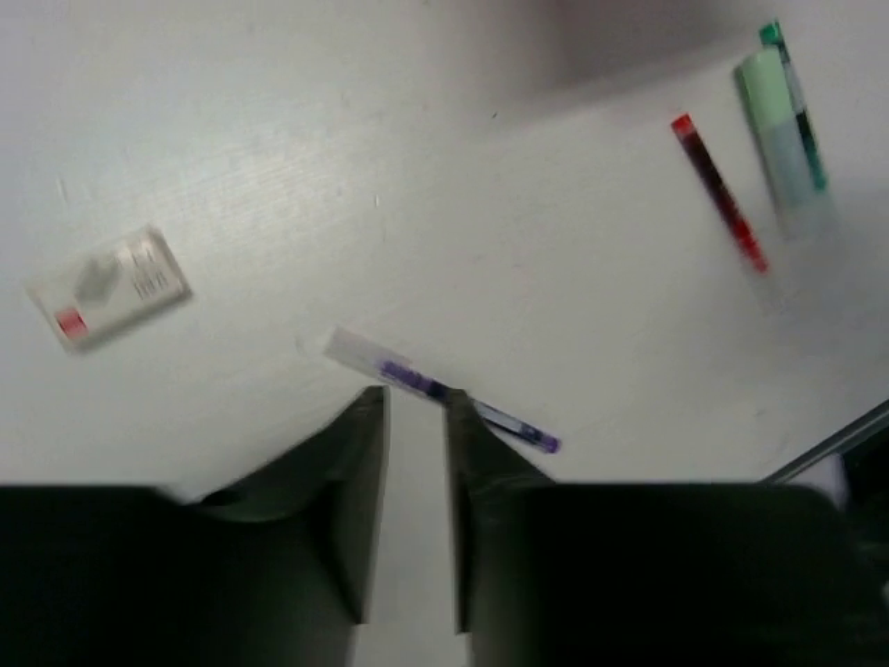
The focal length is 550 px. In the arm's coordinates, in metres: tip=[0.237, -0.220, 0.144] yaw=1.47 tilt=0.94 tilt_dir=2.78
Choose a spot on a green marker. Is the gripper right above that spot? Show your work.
Green marker: pixel (770, 34)
Where the gripper would land: (341, 374)
Error right in the picture ≈ 0.268 m
Error up in the picture ≈ 0.211 m
Picture right, in the arm's axes = (cos(yaw), sin(yaw)) = (cos(1.47), sin(1.47)) = (0.101, 0.995)
Picture up, in the arm's axes = (-sin(yaw), cos(yaw)) = (-0.995, 0.101)
Move = error right × picture right + error up × picture up = 0.268 × (0.101, 0.995) + 0.211 × (-0.995, 0.101) = (-0.183, 0.288) m
Goal = tip + move = (0.237, -0.220) + (-0.183, 0.288) = (0.054, 0.068) m
Length of the move = √((-0.183)² + 0.288²) = 0.341 m
Lined up (within 0.02 m)? 0.341 ≥ 0.02, so no
